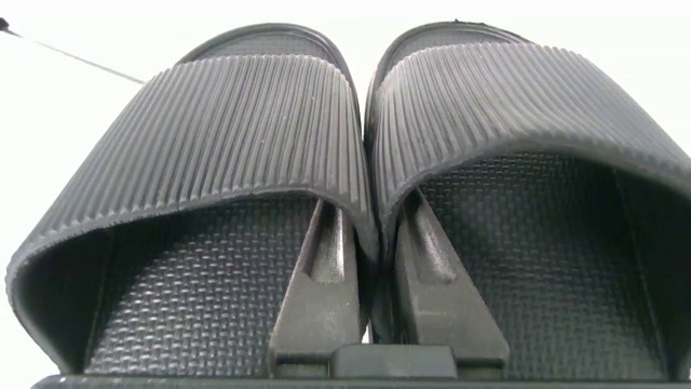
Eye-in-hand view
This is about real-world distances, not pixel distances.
[request] Measure the straight-line distance from the spot at pixel column 226, row 254 to the spot at pixel column 168, row 243. No need to be exact.
[reply] roughly 3 cm
[request] How far is the spot at pixel column 486, row 235 from the spot at pixel column 295, row 222? No need to be exact.
[reply] Roughly 9 cm.
[request] Find the distance between the spot at pixel column 226, row 254 and the camera. No need to be exact.
[reply] Maybe 16 cm.
[request] Where along the depth axis is the spot at pixel column 177, row 269, counting from the camera? No need to be exact.
[reply] Looks like 16 cm.
